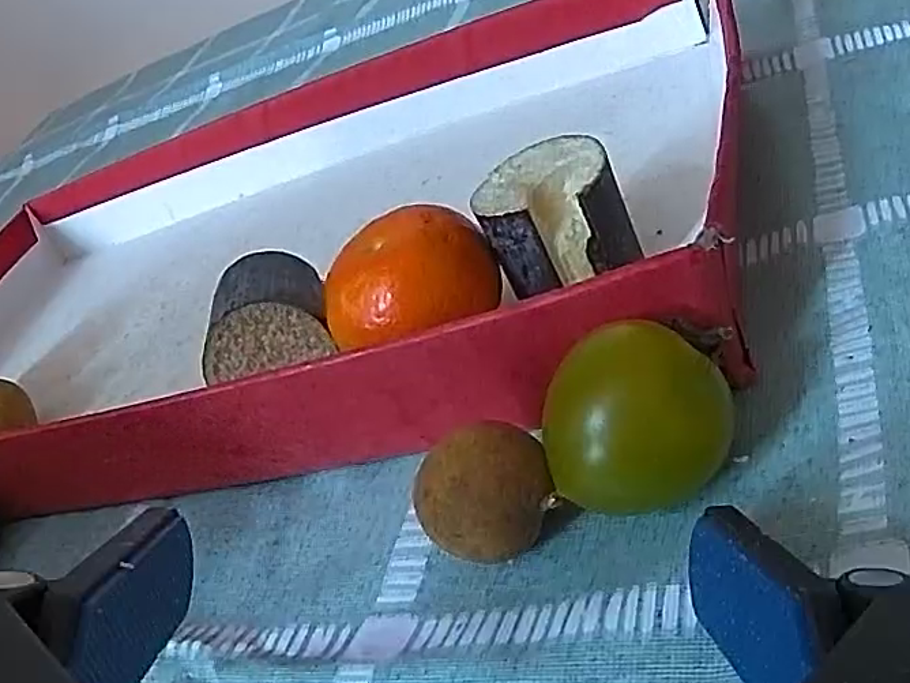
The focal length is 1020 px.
**Suppose someone exchanges the positions of the brown fruit at pixel 484,492 and the green tomato at pixel 638,417; where would the green tomato at pixel 638,417 sit relative to the brown fruit at pixel 484,492 in the photo, left or right?**
Left

**Which side of the image, right or left, is farther from the red box at pixel 249,438?**
Right

**Suppose the green tomato at pixel 638,417 and the brown fruit at pixel 484,492 swapped spots. In the image, which side of the green tomato at pixel 638,417 would the brown fruit at pixel 484,492 then be on: left or right?**
Right

**Suppose a robot must pull the red box at pixel 249,438, not push it, so it ends up further off-centre in the image. Which side of the red box at pixel 249,438 should the gripper hold, left or right?**
Left

